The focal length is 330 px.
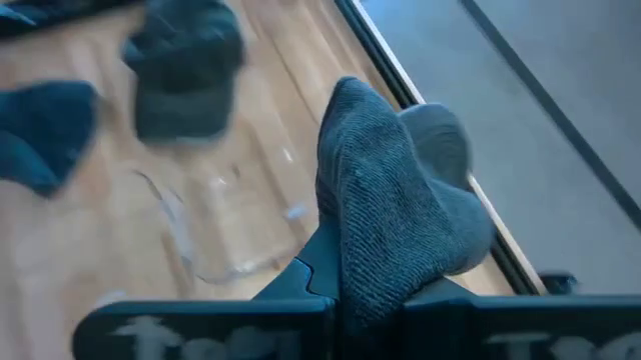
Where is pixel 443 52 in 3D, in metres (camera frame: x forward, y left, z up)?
(1.600, -0.607, 0.638)

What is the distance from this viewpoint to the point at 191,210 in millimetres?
454

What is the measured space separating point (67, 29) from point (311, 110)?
44.3 cm

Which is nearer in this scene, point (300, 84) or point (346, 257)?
point (346, 257)

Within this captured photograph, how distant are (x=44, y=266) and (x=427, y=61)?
5.285 feet

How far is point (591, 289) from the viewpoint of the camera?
1.252 metres

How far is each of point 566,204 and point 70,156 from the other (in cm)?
167.3

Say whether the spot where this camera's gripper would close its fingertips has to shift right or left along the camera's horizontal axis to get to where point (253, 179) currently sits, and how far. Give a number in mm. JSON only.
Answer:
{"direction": "left", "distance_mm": 107}

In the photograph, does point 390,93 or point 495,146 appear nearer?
point 390,93

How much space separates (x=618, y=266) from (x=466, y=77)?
101.0 centimetres

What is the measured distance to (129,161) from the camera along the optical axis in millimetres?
474

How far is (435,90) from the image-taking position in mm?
1520

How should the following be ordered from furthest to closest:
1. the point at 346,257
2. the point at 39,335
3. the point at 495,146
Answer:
1. the point at 495,146
2. the point at 39,335
3. the point at 346,257

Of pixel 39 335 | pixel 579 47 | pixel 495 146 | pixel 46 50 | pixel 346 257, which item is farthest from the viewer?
pixel 579 47

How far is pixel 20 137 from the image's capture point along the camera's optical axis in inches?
17.04

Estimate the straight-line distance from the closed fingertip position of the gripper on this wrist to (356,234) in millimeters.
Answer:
32

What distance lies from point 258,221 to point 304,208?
6.7 cm

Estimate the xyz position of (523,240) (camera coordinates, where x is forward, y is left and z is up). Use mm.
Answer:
(1302, -818, -239)

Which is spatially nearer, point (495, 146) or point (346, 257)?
point (346, 257)

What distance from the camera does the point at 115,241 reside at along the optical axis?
0.436m

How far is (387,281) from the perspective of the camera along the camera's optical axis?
0.220 feet

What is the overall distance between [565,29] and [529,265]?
1828 mm

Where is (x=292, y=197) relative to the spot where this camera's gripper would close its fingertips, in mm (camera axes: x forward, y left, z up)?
(357, 50, -5)

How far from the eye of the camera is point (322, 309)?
0.115ft

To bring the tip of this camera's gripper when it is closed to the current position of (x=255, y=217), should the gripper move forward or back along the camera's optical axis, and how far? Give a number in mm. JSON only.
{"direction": "forward", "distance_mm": 345}

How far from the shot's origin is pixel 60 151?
0.454 metres

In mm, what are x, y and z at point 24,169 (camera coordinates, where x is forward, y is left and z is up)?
(413, 379, 15)
